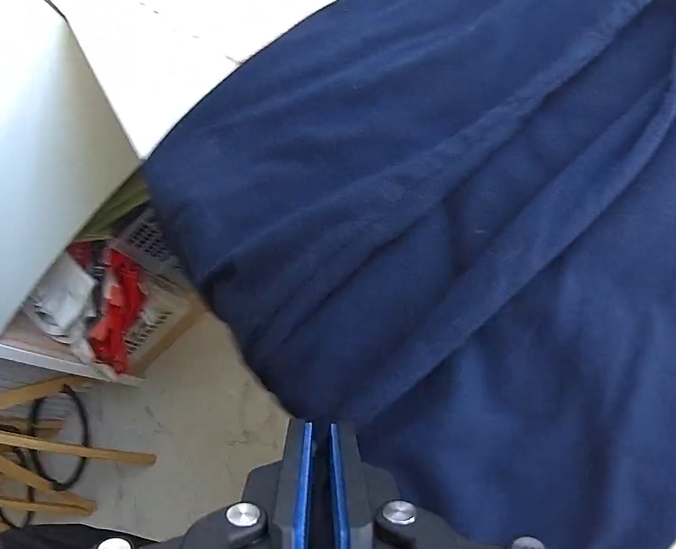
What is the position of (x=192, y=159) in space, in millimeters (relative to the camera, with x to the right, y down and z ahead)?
(-55, -45, 151)

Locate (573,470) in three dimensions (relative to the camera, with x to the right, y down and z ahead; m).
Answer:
(0.081, 0.063, 0.114)

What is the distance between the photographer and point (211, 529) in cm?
6.1

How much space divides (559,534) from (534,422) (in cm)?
4.1

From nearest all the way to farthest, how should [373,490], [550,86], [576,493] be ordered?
1. [373,490]
2. [576,493]
3. [550,86]

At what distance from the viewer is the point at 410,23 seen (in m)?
0.165

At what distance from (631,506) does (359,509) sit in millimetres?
111

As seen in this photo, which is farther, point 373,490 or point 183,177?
point 183,177

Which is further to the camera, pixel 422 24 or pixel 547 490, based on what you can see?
pixel 422 24

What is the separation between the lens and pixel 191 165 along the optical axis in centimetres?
15.1

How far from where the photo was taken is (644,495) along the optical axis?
0.339 feet

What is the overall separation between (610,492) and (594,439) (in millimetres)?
21

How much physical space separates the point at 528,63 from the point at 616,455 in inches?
6.48

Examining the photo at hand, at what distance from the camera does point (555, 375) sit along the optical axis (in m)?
0.128

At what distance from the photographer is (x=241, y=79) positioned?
15.3 centimetres

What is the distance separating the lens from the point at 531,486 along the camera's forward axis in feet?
0.381

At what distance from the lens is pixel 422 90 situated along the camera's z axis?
158 mm
